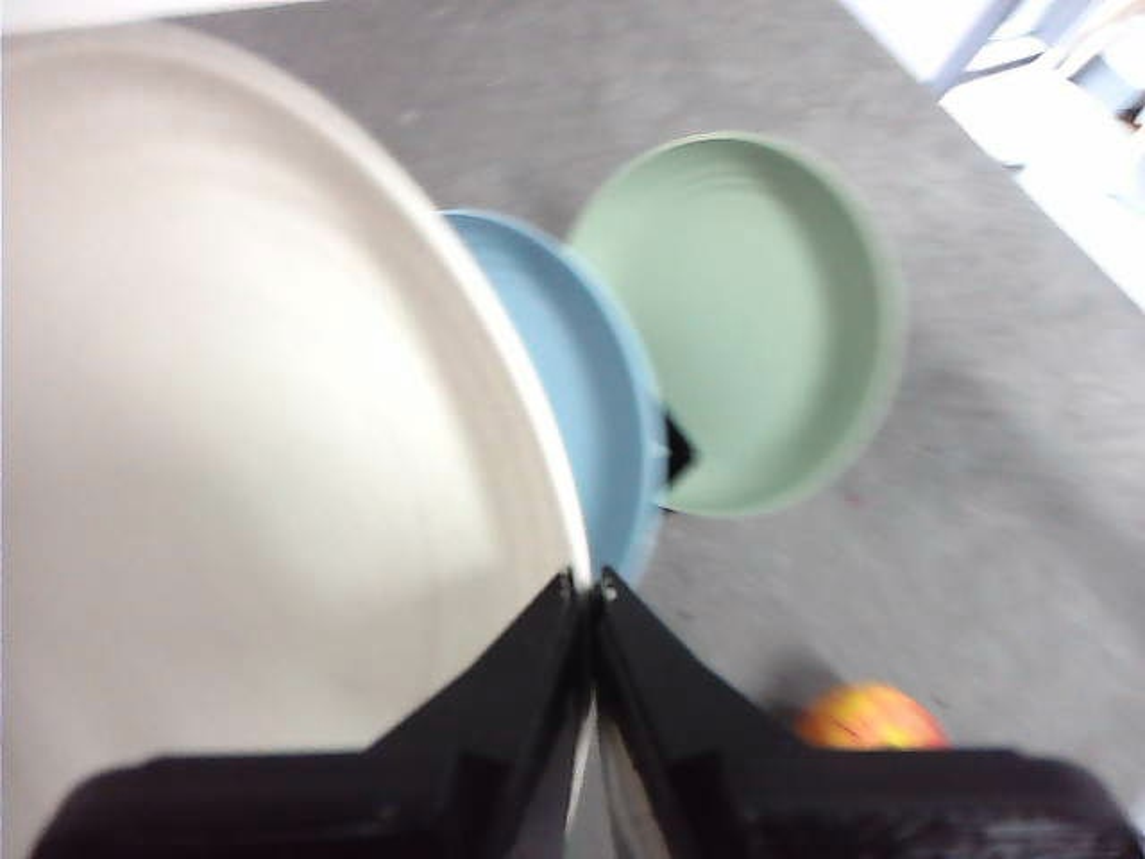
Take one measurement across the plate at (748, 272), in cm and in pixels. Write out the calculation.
True size ≈ 18.8 cm
Edges: (687, 138), (818, 488)
Size in the image = sqrt((818 - 687)^2 + (488 - 138)^2) = 374 px
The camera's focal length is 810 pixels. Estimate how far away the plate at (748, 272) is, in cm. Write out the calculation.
Depth = focal length * true size / size in the image = 810 * 18.8 / 374 = 40.7 cm
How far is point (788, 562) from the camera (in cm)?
50.1
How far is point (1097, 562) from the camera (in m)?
0.583
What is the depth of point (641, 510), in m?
0.300
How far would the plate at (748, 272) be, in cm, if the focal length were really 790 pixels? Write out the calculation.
Depth = focal length * true size / size in the image = 790 * 18.8 / 374 = 39.7 cm
